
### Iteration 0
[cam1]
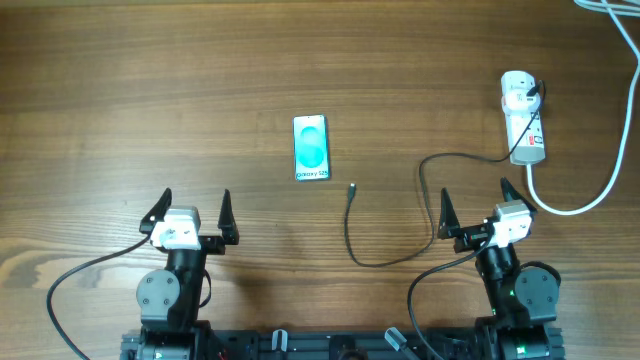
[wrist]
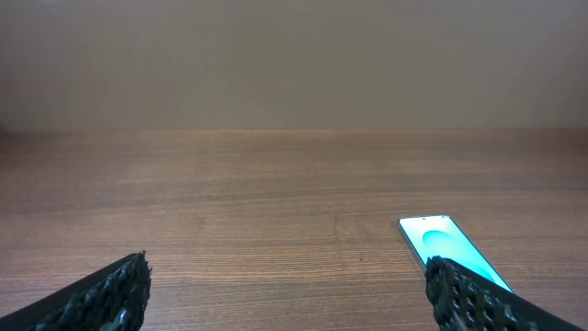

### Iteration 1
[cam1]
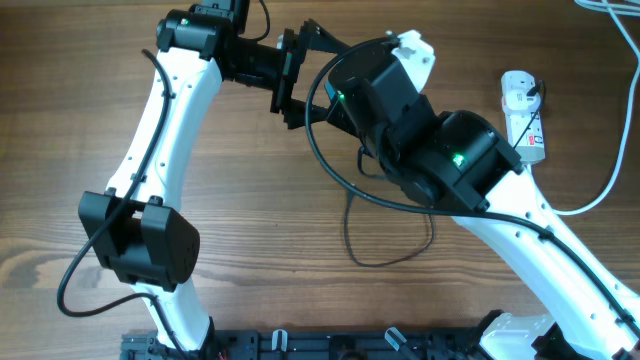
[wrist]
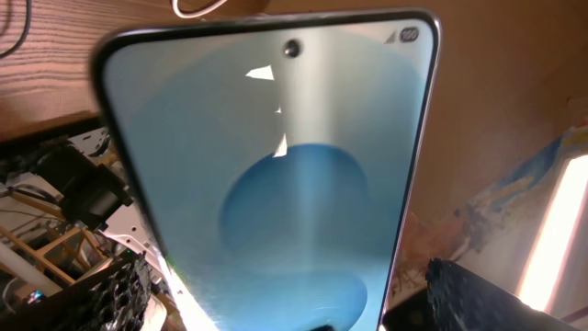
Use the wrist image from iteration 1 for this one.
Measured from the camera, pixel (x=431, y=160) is 82.3 cm away.
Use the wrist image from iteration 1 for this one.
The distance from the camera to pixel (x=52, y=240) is 199.0 cm.
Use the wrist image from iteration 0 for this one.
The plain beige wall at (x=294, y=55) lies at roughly 56.1 cm from the camera.
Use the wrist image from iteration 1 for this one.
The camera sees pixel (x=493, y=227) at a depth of 215.2 cm.
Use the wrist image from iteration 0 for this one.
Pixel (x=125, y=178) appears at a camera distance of 46.2 cm.
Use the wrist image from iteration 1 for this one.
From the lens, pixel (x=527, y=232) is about 194.2 cm away.
